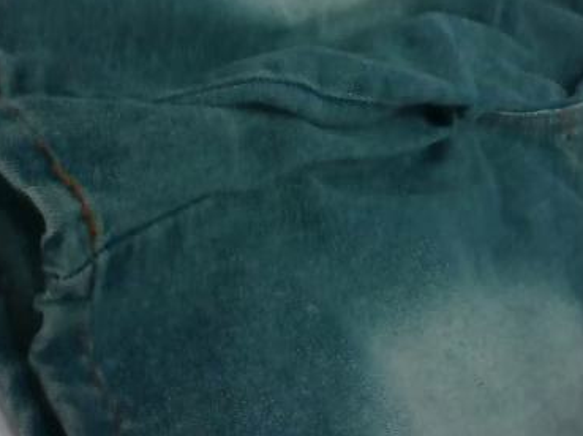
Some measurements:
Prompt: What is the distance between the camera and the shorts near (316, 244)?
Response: Around 0.30 m

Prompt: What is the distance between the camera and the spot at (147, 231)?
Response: Around 0.24 m

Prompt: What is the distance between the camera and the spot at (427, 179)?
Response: Around 0.36 m

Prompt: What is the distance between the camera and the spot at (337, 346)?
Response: Around 0.28 m

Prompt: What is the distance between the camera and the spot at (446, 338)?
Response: Around 0.31 m

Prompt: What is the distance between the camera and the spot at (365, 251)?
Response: Around 0.31 m

